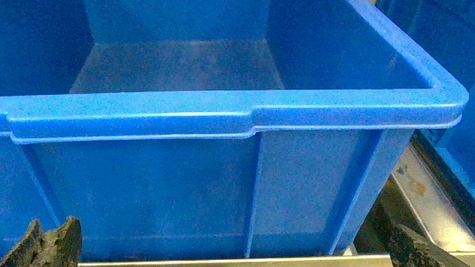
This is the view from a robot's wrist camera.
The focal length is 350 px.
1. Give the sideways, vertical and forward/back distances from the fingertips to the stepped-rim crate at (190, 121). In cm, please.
2 centimeters to the left, 0 centimeters up and 7 centimeters forward
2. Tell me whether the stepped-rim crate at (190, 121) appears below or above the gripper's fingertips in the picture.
above
